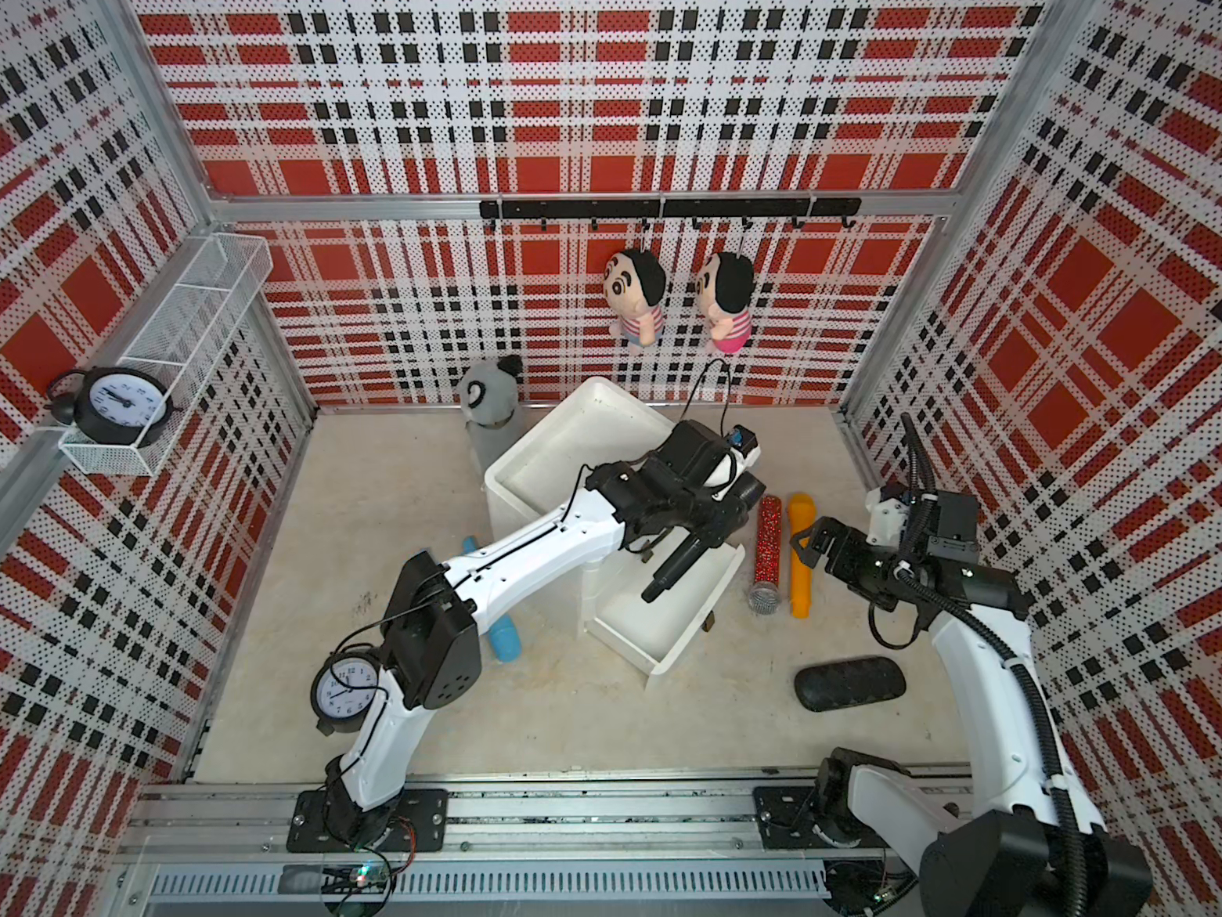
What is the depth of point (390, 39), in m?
0.755
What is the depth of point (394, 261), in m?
1.013
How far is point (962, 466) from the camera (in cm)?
94.8
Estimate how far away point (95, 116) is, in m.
0.715
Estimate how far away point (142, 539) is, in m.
0.789
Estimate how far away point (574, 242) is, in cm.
99.2
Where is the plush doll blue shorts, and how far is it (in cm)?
(635, 280), 93.0 cm
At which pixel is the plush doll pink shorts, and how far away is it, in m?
(726, 284), 0.956 m
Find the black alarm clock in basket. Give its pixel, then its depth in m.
(124, 406), 0.650 m
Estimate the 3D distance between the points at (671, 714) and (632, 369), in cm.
69.9
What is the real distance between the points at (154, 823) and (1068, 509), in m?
1.273
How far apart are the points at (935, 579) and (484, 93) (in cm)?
82.3
